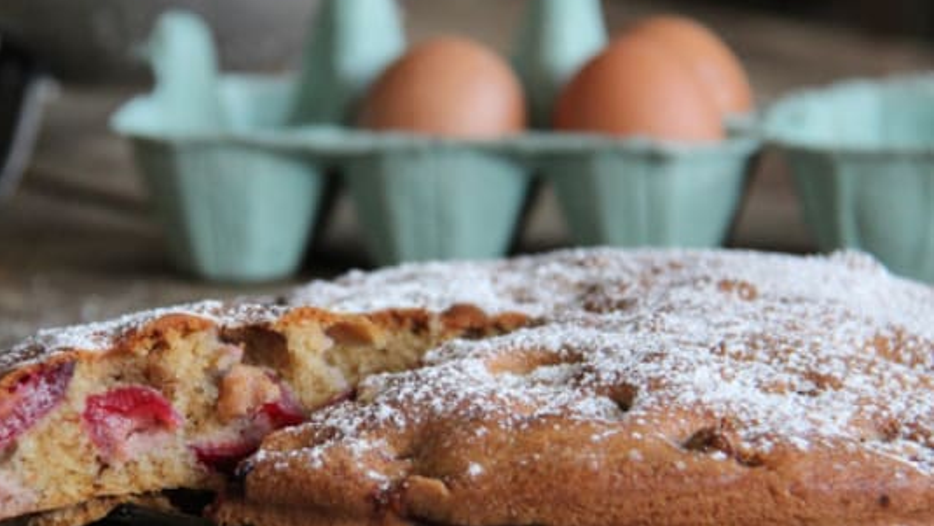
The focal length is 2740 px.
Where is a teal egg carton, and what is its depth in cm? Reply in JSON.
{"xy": [390, 180], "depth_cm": 68.2}
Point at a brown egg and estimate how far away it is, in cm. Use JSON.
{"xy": [638, 95], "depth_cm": 67.9}
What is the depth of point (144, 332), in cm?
48.4
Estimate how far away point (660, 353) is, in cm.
48.0
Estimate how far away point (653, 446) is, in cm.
45.4
